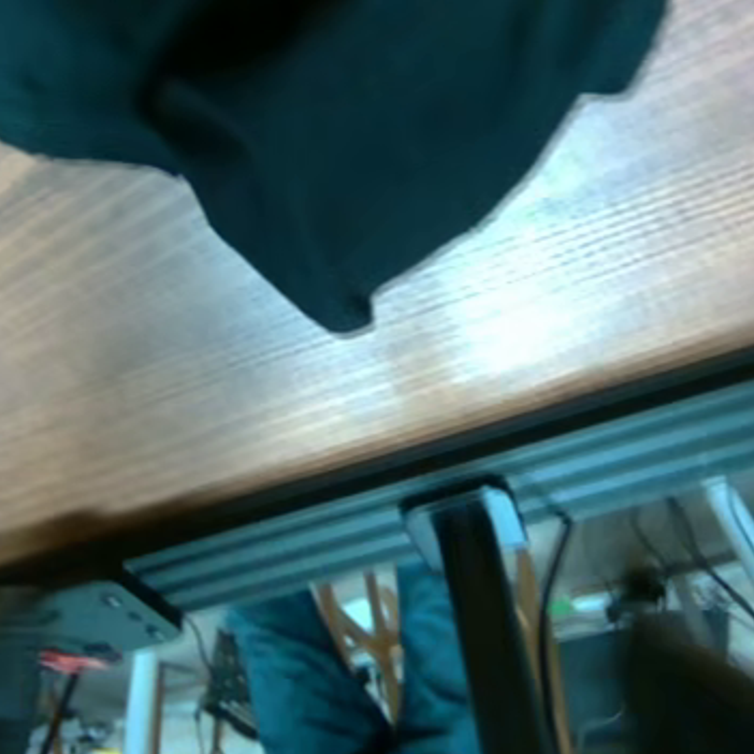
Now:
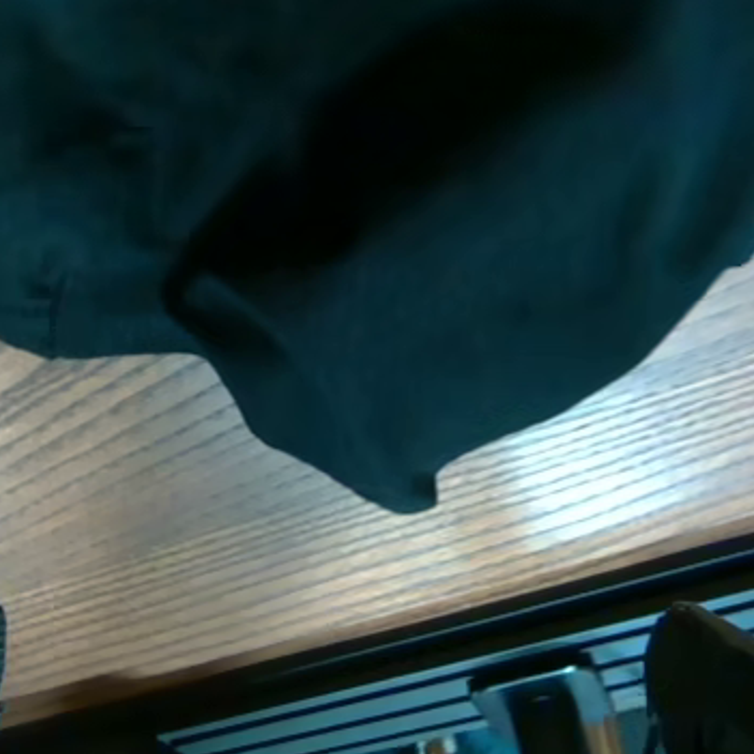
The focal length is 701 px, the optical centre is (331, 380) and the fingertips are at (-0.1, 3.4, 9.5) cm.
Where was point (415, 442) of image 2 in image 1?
[353, 252]
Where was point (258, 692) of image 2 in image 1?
[215, 522]
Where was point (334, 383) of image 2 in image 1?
[281, 179]
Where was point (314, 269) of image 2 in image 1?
[263, 61]
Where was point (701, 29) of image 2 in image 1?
out of view
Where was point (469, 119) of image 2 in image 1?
out of view
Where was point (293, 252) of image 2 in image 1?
[248, 58]
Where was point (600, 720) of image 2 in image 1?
[513, 542]
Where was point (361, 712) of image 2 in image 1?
[306, 538]
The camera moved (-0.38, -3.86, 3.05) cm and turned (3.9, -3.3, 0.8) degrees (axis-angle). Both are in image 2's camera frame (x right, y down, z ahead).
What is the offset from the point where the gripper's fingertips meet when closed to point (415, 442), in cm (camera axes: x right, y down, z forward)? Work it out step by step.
Same point in image 1: (353, 252)
Lens distortion: small
With the camera's turn undone = (353, 252) rotated by (-3.9, 3.3, -0.8) degrees = (392, 300)
Shift in y = 300 - 442 = -142 px
Pixels from centre = 300 - 380 = -80 px
Depth = (focal length * move down - pixels from centre * move ahead) / shift = (701 * (-3.86) - (-80) * 3.05) / (-142) = (-2705.86 - (-244)) / (-142) = -2461.86 / (-142) = 17.3 cm
Right of the camera = (x - centre x) * depth / focal length = (415 - 331) * 17.3 / 701 = 2.1 cm
Down from the camera = (y - centre y) * depth / focal length = (442 - 380) * 17.3 / 701 = 1.5 cm
Offset = (right, down, depth) - fingertips = (2.1, 1.5, 17.3) - (-0.1, 3.4, 9.5) = (2.2, -1.9, 7.8) cm
Would the fingertips close on that exact spot? no
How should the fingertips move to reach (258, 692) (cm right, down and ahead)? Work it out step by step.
Same point in image 1: (215, 522)
Lens distortion: small
With the camera's turn undone = (215, 522) rotated by (-3.9, 3.3, -0.8) degrees = (257, 572)
Shift in y = 572 - 692 = -120 px
Pixels from centre = 572 - 380 = 192 px
Depth = (focal length * move down - pixels from centre * move ahead) / shift = (701 * (-3.86) - 192 * 3.05) / (-120) = (-2705.86 - 585.6) / (-120) = -3291.46 / (-120) = 27.4 cm
Right of the camera = (x - centre x) * depth / focal length = (258 - 331) * 27.4 / 701 = -2.9 cm
Down from the camera = (y - centre y) * depth / focal length = (692 - 380) * 27.4 / 701 = 12.2 cm
Offset = (right, down, depth) - fingertips = (-2.9, 12.2, 27.4) - (-0.1, 3.4, 9.5) = (-2.8, 8.8, 17.9) cm
Would the fingertips close on that exact spot? no
